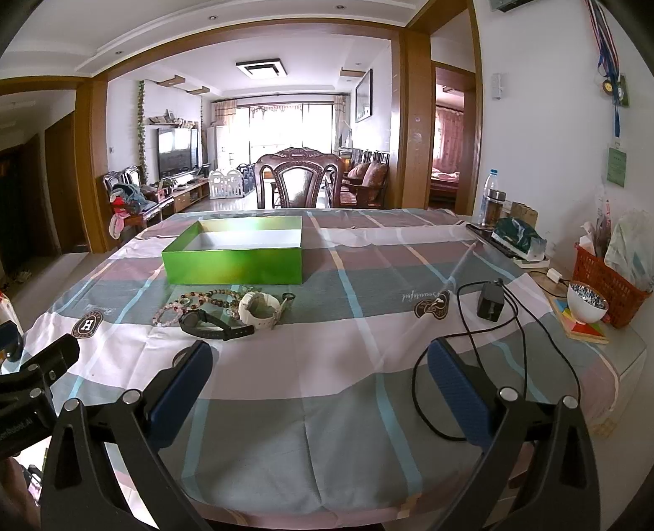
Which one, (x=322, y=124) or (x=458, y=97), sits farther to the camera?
(x=322, y=124)

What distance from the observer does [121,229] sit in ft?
7.948

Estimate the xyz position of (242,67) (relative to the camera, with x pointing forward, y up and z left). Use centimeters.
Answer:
(321.6, 333.9, 139.3)

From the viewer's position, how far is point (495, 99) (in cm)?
84.0

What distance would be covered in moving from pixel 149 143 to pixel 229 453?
4.601m

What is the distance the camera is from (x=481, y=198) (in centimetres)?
113.0

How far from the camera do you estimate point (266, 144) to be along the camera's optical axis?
17.623ft

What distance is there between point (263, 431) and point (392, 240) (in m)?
0.578

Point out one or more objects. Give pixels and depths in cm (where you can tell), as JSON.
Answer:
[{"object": "black band", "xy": [216, 324]}, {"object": "white watch", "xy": [259, 309], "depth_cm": 37.8}, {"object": "open green box", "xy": [234, 263], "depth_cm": 44.1}, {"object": "chair", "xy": [299, 177], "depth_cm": 122.0}, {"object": "bowl", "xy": [585, 303]}, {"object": "red basket", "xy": [606, 285]}]

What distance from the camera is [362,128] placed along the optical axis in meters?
4.137

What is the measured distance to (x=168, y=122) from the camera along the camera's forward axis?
3.481m

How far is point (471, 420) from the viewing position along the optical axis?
65 mm

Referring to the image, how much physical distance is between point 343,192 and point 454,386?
126.21 inches

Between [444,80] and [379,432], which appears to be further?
[444,80]

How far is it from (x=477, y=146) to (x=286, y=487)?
4.959ft

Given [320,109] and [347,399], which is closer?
[347,399]

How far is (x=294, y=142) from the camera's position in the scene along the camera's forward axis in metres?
5.369

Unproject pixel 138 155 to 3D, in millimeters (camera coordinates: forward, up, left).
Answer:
(2960, 1743, 2927)
